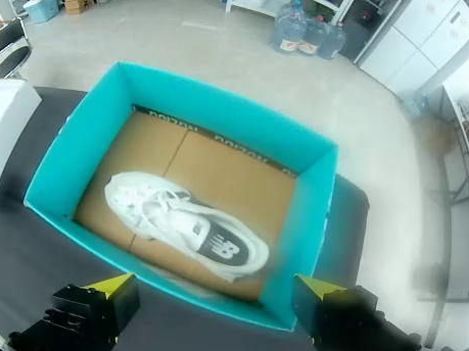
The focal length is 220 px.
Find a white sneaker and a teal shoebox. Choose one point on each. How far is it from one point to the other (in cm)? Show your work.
White sneaker: at (159, 211), depth ≈ 30.8 cm
Teal shoebox: at (262, 131), depth ≈ 35.1 cm
Gap in the image plane ≈ 20.9 cm
Depth gap = 35.1 − 30.8 = 4.3 cm
Distance = √(gap in the image plane² + depth gap²) = √(20.9² + 4.3²) = 21.3 cm
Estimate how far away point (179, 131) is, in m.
0.436
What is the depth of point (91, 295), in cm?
7.1
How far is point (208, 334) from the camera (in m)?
0.344
